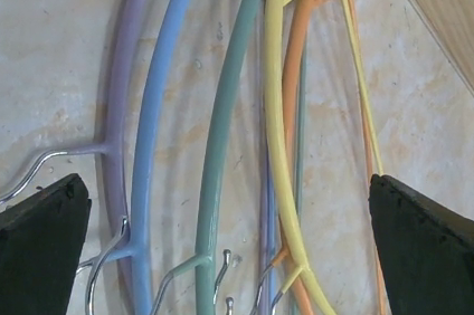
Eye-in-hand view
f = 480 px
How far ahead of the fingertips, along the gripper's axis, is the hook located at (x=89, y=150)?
6.0 cm.
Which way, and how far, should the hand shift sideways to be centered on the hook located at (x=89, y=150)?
6.7 cm to the left.
